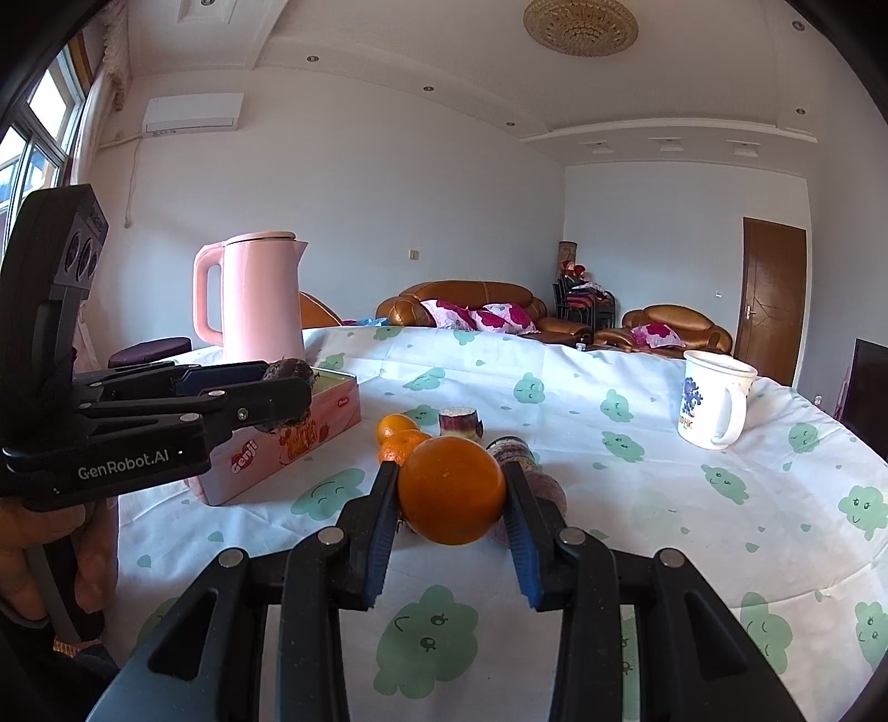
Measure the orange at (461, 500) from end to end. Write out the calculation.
True span ≈ 3.3 cm
Opposite edges: (409, 454), (491, 526)
Span in pixels = √((491 − 409)² + (526 − 454)²) = 109 px
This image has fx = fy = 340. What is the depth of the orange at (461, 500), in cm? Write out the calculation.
Depth = focal length × true span / span in pixels = 340 × 3.3 / 109 = 10.3 cm
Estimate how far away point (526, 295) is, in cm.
371.8
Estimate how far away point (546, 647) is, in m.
0.117
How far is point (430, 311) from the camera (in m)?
2.705
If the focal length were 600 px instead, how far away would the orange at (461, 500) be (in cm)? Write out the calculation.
Depth = focal length × true span / span in pixels = 600 × 3.3 / 109 = 18.2 cm
